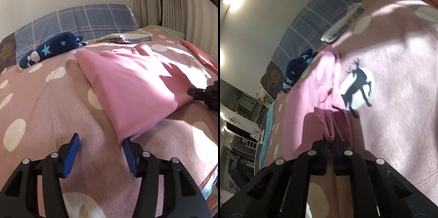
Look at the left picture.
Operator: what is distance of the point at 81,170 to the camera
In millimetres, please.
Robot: 97 millimetres
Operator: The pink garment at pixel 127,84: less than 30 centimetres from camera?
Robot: yes
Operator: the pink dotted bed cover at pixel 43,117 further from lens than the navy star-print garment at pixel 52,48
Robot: no
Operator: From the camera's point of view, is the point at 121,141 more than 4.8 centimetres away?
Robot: yes
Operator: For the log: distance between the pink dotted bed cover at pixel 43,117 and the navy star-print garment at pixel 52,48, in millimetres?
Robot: 374 millimetres
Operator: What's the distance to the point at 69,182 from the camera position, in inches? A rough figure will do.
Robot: 3 inches
